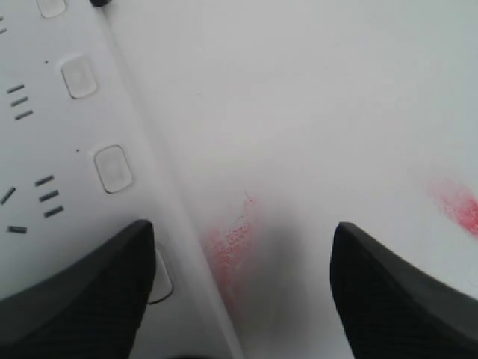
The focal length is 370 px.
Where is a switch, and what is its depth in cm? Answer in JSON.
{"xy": [115, 175], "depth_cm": 14.0}
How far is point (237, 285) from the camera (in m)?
0.15
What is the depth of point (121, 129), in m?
0.14
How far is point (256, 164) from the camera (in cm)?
16.3
